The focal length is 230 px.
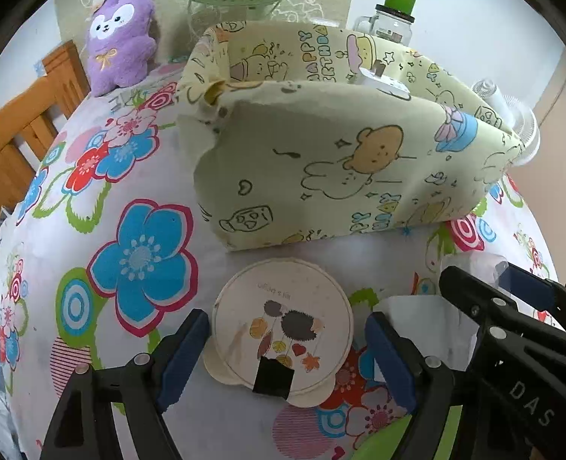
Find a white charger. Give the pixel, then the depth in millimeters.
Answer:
(380, 80), 153 millimeters

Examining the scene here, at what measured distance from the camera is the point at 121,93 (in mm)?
257

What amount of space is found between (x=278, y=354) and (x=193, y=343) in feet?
0.136

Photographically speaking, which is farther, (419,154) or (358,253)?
(358,253)

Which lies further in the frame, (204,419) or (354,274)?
(354,274)

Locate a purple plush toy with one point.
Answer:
[120, 38]

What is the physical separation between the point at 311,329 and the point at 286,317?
1.4 centimetres

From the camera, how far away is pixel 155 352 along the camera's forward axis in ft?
0.233

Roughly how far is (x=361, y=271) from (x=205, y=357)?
0.340ft

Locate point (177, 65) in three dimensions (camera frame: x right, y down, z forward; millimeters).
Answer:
(-185, -296, 302)

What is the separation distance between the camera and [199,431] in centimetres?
8.3

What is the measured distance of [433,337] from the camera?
0.094 m

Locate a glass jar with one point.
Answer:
(391,20)

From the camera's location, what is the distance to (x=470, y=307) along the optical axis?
0.078m

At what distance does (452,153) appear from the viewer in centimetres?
7.8

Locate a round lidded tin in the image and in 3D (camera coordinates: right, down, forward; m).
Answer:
(282, 330), at (0.000, 0.050, 0.108)

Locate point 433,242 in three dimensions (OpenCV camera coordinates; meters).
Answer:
(0.117, 0.007, 0.152)

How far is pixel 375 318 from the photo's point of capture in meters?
0.098

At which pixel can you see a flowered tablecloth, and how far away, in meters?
(139, 250), 0.133 meters

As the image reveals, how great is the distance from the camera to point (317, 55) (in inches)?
6.26

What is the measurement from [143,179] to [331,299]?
16.8cm

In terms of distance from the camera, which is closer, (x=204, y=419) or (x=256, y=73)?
(x=204, y=419)

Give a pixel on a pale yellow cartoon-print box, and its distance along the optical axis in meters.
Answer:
[339,167], 0.079 meters
